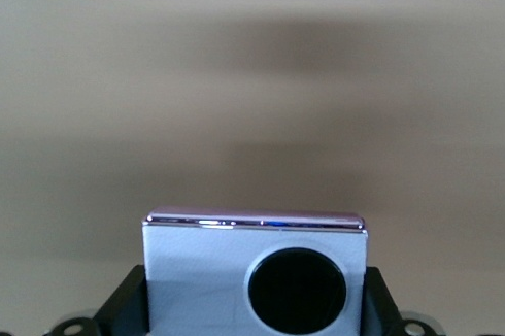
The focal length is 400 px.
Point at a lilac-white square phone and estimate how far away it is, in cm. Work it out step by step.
Location: (255, 274)
Edge pixels: (148, 289), (362, 289)
Size in pixels = 362 - 148 = 214 px
Actual size ≈ 7.4 cm
Distance = focal length × actual size / size in pixels = 400 × 7.4 / 214 = 13.8 cm
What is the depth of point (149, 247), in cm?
13.5
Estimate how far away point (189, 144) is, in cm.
24.5
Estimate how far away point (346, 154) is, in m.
0.244
